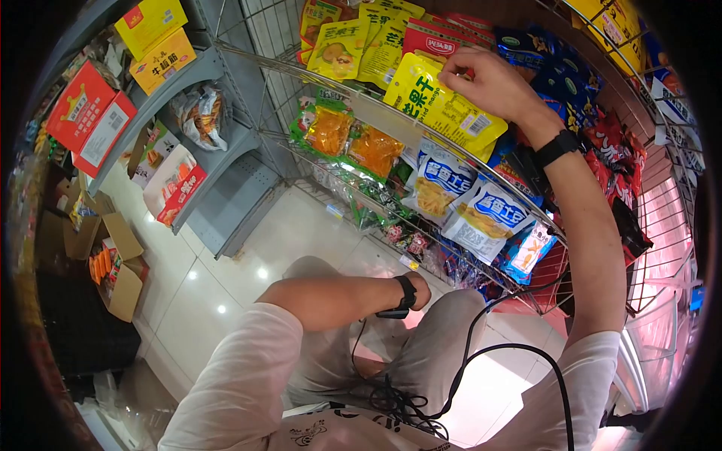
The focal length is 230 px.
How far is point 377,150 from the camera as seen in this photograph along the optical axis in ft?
1.870

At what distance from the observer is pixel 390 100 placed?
0.332 metres

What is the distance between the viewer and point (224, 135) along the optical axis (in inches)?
21.28

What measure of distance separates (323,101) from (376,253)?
64.7 cm

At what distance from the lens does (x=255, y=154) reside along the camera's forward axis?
0.961 m

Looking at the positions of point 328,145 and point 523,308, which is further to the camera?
point 523,308

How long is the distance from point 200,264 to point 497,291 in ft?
4.273

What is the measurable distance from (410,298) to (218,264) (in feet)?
3.027

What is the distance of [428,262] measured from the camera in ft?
2.380

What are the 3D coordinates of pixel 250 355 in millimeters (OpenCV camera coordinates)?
(-119, 140, 205)

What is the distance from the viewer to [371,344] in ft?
2.915

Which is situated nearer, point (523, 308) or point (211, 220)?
point (523, 308)

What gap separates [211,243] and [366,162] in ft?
2.392

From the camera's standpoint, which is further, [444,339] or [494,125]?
[444,339]

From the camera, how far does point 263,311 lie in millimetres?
265

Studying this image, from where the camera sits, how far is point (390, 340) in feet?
2.931

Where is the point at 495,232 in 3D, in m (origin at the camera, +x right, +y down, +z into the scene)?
(0.321, 0.011, 0.479)

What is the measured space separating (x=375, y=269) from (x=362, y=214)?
313mm

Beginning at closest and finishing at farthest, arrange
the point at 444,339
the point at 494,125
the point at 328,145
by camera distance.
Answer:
the point at 494,125
the point at 444,339
the point at 328,145

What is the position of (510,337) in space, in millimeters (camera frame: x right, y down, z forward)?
(781, 564, 910)

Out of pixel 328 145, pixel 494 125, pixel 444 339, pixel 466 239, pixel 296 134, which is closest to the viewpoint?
pixel 494 125

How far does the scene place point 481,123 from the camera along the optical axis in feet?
0.892

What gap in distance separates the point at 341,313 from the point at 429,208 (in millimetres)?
358
